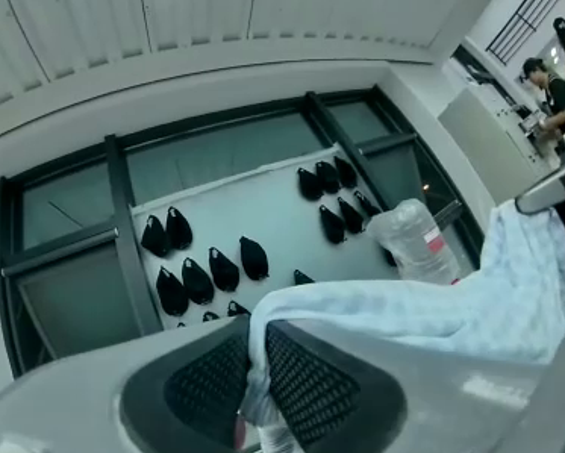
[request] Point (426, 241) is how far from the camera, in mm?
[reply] 984 millimetres.
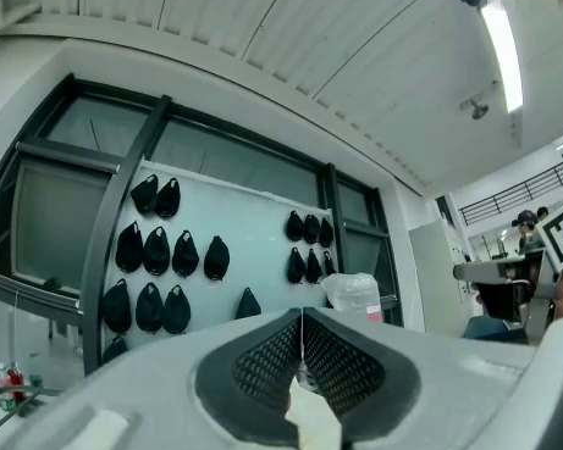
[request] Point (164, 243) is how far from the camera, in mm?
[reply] 981 millimetres.
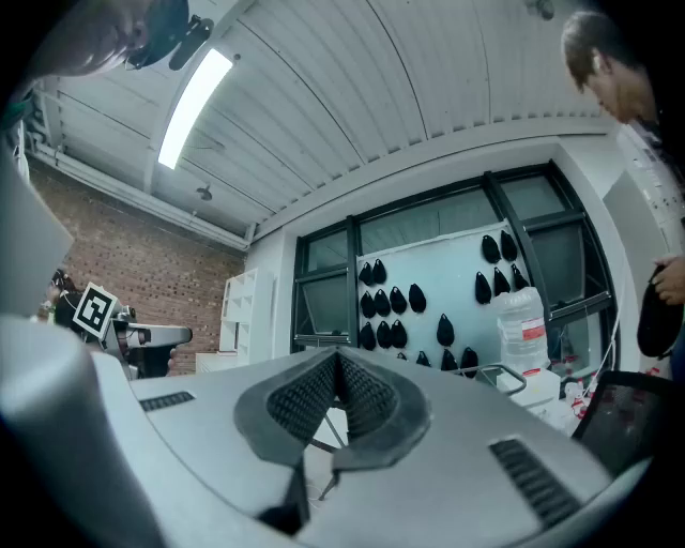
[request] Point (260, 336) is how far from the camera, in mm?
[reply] 1692 millimetres.
